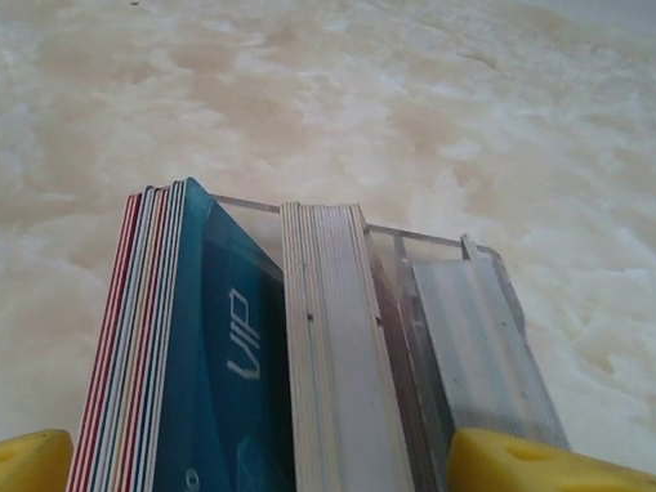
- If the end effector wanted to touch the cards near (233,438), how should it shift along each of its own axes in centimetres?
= left 0.6, up 0.1 and forward 0.3
